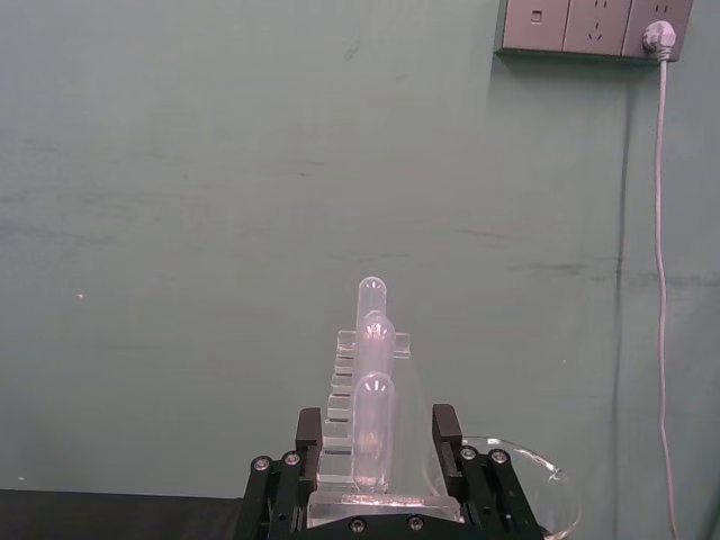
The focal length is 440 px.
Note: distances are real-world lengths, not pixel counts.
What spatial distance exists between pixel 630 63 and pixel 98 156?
79.6cm

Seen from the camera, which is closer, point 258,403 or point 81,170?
point 81,170

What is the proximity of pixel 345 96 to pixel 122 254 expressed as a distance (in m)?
0.42

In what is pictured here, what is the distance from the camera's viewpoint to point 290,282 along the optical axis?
2.328 ft

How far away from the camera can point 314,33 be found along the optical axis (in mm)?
623

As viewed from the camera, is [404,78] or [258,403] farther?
[258,403]

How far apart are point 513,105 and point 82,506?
702 mm

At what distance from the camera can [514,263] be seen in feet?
2.29

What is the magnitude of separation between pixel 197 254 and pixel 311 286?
0.18m

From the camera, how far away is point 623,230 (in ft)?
2.27

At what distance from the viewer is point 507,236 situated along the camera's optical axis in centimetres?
69.1

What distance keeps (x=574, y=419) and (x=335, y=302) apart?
0.47 m

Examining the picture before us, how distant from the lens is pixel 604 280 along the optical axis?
70.5 centimetres

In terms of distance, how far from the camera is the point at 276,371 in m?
0.75

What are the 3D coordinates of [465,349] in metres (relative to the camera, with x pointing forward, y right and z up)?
(0.739, 0.178, -0.130)

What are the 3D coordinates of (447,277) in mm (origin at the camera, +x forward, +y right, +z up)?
(706, 142, -9)

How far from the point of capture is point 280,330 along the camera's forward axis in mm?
731

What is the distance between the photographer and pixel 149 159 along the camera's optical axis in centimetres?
65.9

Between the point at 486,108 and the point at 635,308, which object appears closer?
the point at 486,108

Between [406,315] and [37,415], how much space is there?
0.66 m

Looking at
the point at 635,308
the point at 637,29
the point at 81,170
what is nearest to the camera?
the point at 637,29

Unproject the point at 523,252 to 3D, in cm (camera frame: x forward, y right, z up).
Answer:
(69.5, 26.0, 3.0)

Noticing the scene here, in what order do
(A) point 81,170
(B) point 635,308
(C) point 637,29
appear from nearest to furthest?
(C) point 637,29 → (A) point 81,170 → (B) point 635,308
